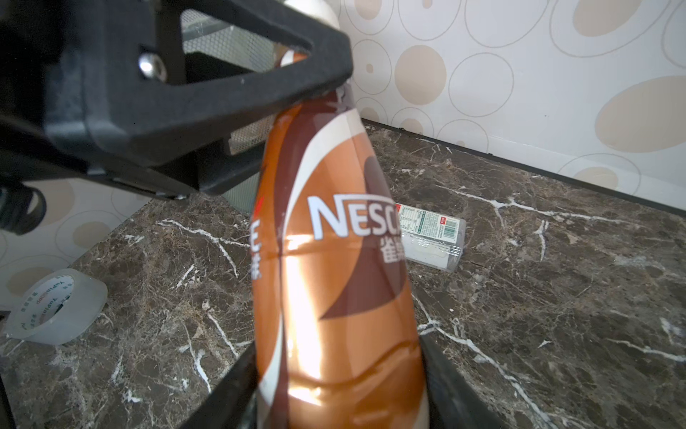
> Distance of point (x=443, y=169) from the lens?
Approx. 454 millimetres
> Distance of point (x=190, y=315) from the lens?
Approx. 357 millimetres
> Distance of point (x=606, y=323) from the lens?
Approx. 283 millimetres
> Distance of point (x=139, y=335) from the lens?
Approx. 351 millimetres
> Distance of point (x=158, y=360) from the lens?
Approx. 327 millimetres
